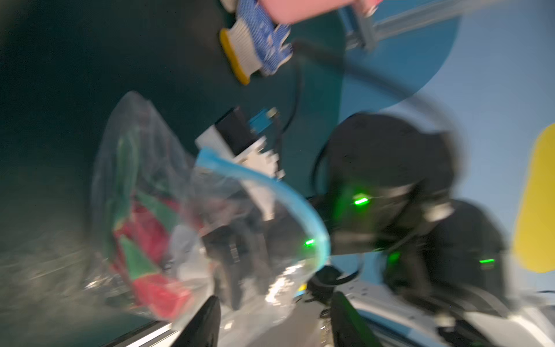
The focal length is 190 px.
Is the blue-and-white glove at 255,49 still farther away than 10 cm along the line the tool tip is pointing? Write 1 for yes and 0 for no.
1
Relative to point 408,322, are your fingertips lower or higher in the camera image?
higher
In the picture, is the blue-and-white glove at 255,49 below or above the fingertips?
above
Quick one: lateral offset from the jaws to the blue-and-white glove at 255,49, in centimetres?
left 3.3 cm
